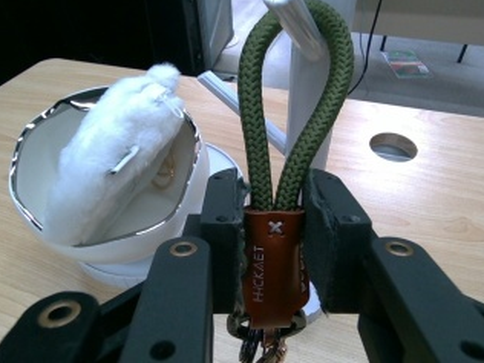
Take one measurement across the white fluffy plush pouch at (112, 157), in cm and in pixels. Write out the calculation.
Actual size ~ 13.4 cm
Endpoints: (53, 244), (174, 67)
Size in pixels = sqrt((174 - 53)**2 + (244 - 67)**2) = 214 px
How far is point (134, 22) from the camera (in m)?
1.267
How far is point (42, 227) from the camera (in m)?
0.202
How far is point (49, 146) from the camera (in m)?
0.251
